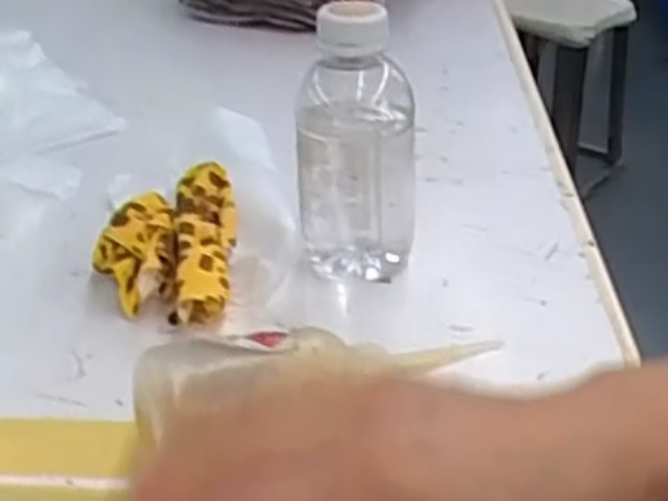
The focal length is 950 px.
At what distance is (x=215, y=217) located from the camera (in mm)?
575

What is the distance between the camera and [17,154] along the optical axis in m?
0.69

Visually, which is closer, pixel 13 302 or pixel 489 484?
pixel 489 484

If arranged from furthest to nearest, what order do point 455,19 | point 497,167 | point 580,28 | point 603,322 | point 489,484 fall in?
point 580,28
point 455,19
point 497,167
point 603,322
point 489,484

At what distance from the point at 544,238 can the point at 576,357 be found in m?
0.13

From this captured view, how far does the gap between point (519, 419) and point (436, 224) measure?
0.34 metres

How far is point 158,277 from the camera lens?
1.756 feet

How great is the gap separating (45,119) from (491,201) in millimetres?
366

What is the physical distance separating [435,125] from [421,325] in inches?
11.74

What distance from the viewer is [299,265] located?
23.39 inches

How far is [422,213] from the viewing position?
63.4cm

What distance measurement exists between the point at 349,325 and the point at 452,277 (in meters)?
0.07

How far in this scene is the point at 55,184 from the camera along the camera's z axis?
68.1cm

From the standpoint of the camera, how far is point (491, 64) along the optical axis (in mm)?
901

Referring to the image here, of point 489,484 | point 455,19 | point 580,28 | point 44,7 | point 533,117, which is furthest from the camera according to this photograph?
point 580,28

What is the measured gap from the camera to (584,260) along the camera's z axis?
1.942ft

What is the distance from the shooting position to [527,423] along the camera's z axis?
0.29m

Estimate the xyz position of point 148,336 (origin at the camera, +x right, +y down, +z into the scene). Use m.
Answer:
(-0.102, 0.048, 0.523)

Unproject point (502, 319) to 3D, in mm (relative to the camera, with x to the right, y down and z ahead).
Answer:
(94, 39, 527)

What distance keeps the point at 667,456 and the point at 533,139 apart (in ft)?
1.65

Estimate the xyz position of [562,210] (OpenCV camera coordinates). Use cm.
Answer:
(15.9, -2.8, 65.8)

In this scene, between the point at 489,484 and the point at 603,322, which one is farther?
the point at 603,322

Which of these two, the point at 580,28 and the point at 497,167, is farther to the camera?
the point at 580,28
